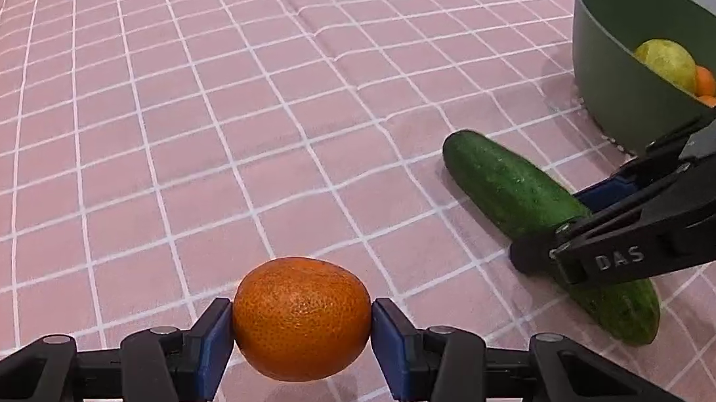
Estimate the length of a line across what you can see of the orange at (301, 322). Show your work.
Real span ≈ 3.7 cm
Endpoints: (301, 258), (301, 381)
Span in the image = 381 - 258 = 123 px
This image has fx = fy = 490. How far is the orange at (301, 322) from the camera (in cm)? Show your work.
Depth = focal length × real span / span in the image = 490 × 3.7 / 123 = 14.7 cm
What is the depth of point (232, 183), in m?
0.28
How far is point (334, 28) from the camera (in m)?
0.39
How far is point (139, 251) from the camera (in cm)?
25.3
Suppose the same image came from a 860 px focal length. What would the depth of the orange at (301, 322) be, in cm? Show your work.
Depth = focal length × real span / span in the image = 860 × 3.7 / 123 = 25.9 cm
